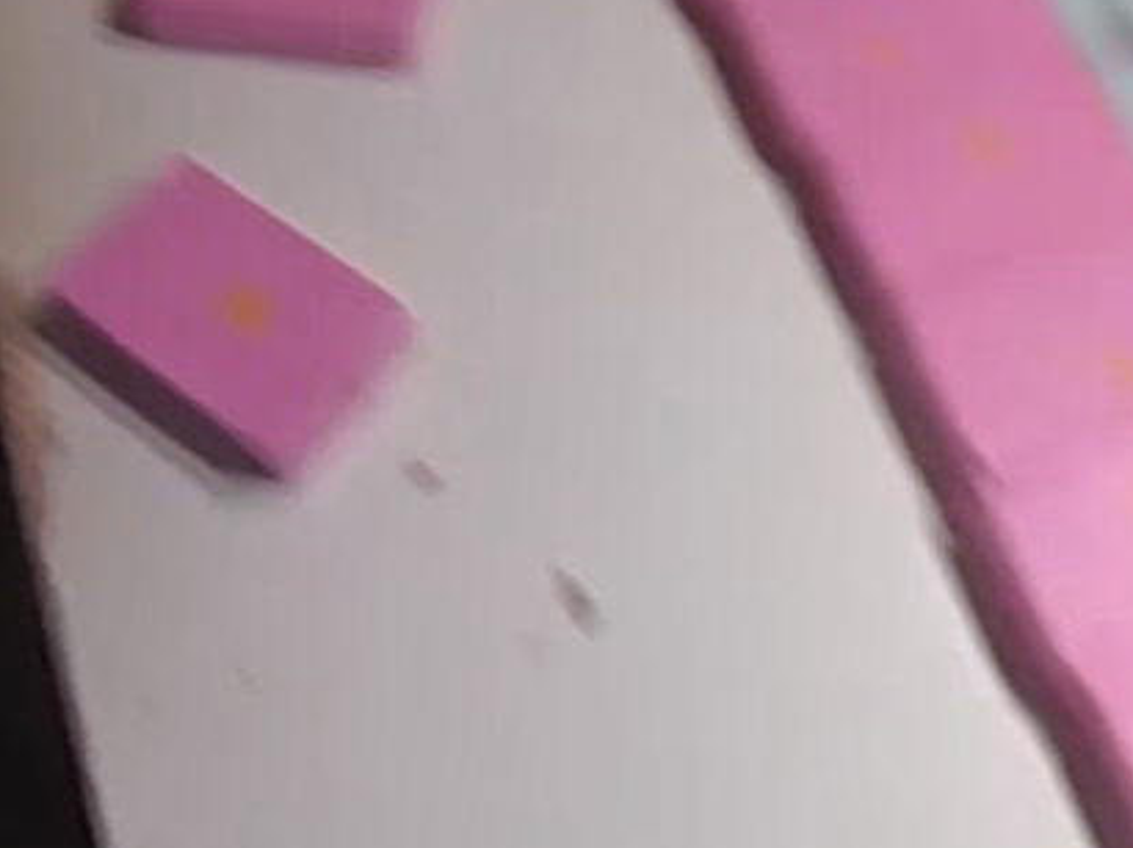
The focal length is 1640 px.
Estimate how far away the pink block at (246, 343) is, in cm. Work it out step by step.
Endpoints: (95, 232), (352, 420)
Real span ≈ 7.1 cm
Span in pixels = √((352 - 95)² + (420 - 232)²) = 318 px
Distance from the camera = focal length × real span / span in pixels = 1640 × 7.1 / 318 = 36.6 cm
